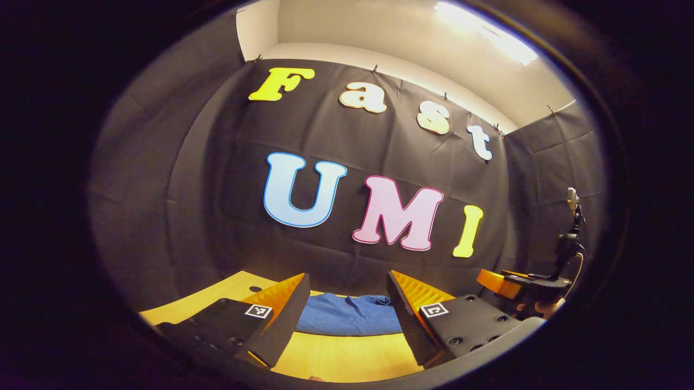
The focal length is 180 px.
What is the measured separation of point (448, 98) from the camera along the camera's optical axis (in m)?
0.630

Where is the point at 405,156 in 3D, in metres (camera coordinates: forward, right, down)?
(0.591, 0.217, -0.177)

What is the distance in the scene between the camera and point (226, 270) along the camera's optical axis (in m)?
0.532

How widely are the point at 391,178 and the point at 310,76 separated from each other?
62.0 cm

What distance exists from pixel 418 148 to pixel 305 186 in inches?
17.53

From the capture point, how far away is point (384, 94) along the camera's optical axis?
592 millimetres

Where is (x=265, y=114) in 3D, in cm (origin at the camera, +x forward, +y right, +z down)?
(55.4, -31.8, -37.7)

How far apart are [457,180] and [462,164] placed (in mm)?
88

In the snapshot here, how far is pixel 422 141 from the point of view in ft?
1.952

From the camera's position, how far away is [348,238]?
0.581 meters

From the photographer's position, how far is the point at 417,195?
59.0cm

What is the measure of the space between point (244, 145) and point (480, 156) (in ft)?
3.340

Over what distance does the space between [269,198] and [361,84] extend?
64.2 centimetres

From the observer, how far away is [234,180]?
542mm

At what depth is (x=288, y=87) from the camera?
0.561 m

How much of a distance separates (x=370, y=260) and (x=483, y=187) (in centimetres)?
63.5

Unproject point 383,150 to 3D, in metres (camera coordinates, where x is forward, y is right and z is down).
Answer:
(0.585, 0.130, -0.194)

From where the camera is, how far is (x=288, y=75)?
56.3 centimetres
